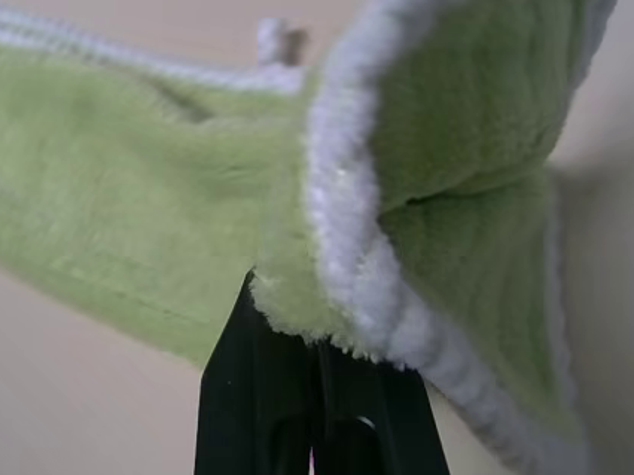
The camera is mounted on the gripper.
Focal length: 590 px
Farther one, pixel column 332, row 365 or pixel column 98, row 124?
pixel column 98, row 124
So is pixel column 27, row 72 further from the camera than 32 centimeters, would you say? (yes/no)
No
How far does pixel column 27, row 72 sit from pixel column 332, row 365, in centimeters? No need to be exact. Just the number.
22
